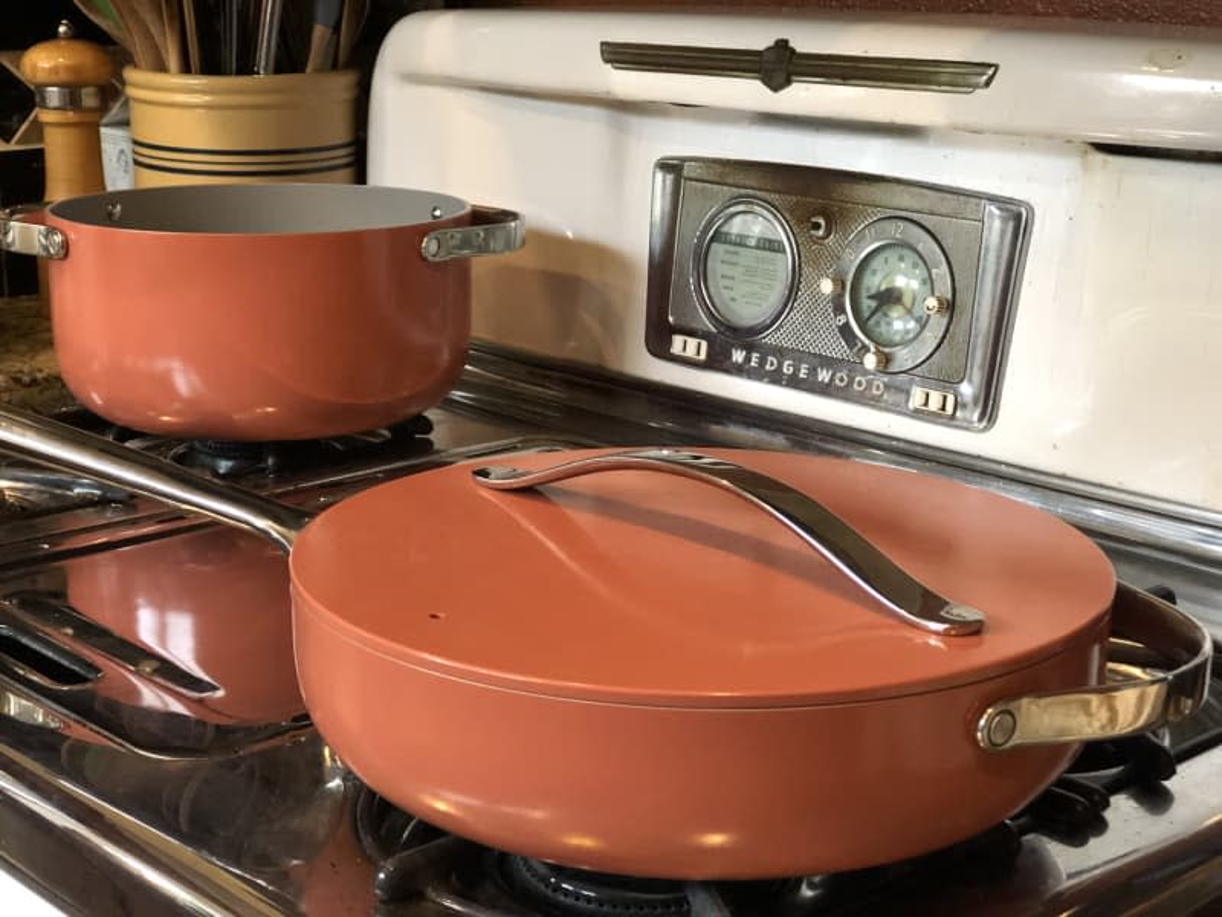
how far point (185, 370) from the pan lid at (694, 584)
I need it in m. 0.44
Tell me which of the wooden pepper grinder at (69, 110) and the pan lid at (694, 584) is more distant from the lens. wooden pepper grinder
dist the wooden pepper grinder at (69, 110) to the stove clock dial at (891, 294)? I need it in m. 0.71
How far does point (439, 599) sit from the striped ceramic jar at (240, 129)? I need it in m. 0.68
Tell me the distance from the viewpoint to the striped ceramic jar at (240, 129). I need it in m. 1.53
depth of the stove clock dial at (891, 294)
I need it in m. 1.28
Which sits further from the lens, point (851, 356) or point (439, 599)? point (851, 356)
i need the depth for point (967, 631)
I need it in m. 0.91
